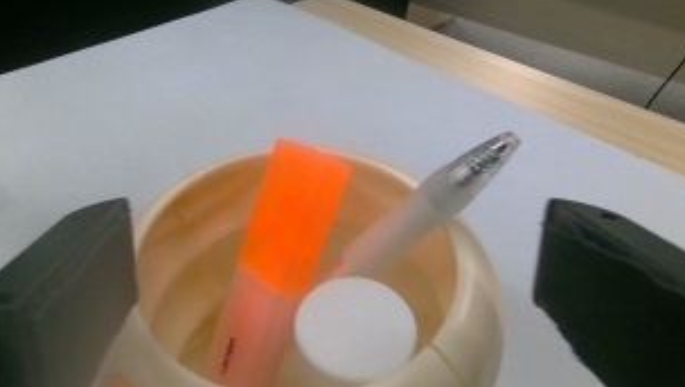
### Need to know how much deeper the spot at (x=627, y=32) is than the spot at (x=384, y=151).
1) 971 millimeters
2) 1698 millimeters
1)

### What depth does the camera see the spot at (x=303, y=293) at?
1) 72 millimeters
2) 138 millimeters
2)

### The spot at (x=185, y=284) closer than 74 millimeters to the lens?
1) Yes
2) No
2)

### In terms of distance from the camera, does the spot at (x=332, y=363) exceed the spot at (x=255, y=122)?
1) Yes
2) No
2)

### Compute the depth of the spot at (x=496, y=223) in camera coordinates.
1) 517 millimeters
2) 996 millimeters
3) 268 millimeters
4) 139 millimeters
3)

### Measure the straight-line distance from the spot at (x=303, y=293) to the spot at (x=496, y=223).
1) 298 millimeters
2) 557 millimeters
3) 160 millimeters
3)

